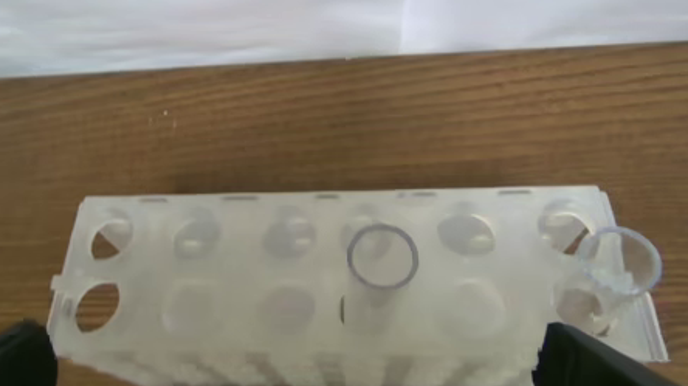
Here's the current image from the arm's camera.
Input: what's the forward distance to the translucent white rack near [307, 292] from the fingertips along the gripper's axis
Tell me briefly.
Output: Approx. 5.0 centimetres.
